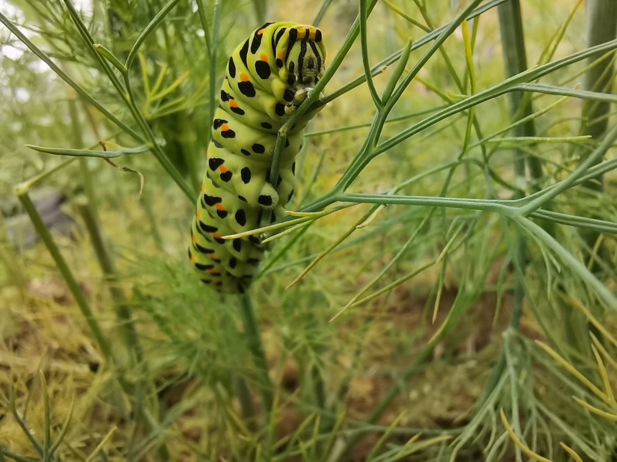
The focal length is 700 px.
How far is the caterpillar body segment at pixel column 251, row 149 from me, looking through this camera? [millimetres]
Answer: 93 mm
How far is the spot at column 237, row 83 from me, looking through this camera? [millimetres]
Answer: 90 mm
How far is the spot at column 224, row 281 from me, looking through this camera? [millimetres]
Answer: 114 mm
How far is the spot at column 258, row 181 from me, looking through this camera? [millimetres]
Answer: 95 mm
